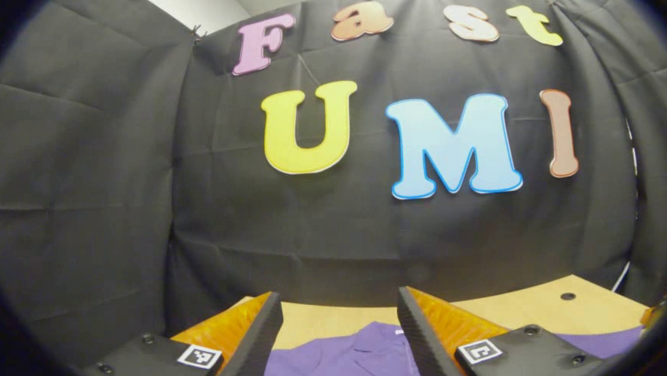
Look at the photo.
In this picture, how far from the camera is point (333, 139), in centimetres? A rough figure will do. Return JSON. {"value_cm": 29}
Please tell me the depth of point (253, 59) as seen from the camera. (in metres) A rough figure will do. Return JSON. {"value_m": 0.33}
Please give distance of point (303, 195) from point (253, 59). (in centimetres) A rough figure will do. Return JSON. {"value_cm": 26}
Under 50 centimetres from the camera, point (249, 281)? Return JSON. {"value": true}
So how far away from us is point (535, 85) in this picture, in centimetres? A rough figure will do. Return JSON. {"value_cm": 22}
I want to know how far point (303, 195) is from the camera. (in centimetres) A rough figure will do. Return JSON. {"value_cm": 30}
